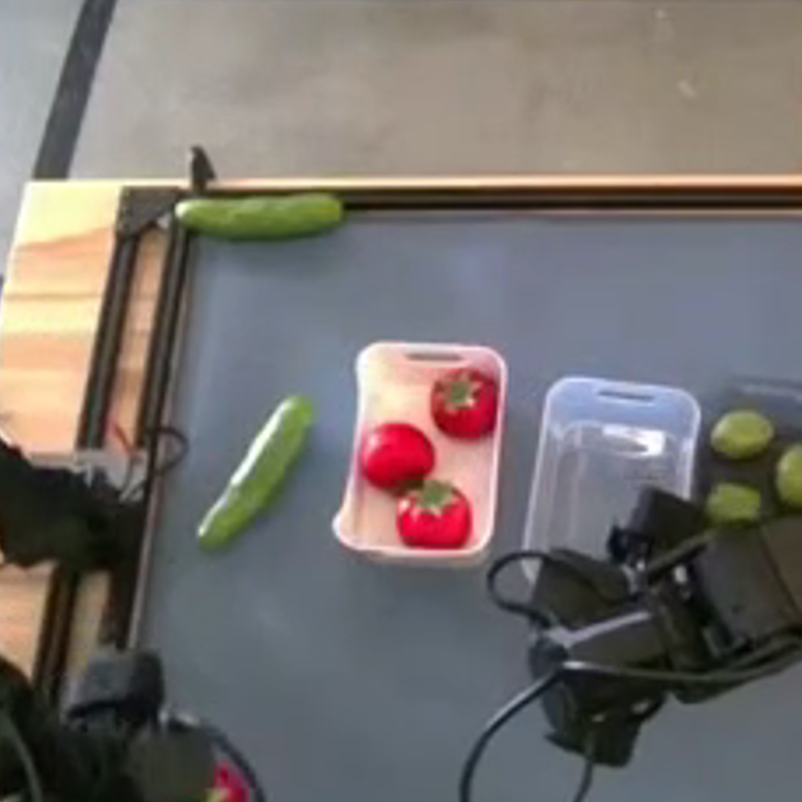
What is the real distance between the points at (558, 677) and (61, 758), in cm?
29.8
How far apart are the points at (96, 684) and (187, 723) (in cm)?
9.3
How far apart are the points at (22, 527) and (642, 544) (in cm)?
49.4
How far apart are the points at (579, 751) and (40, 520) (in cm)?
47.2
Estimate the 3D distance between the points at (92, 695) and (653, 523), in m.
0.432
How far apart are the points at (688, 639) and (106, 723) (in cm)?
46.0
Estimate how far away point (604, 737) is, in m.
0.728
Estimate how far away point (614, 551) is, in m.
0.792
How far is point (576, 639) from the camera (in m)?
0.621
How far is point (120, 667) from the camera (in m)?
0.826
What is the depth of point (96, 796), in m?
0.735
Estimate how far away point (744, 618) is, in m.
0.597
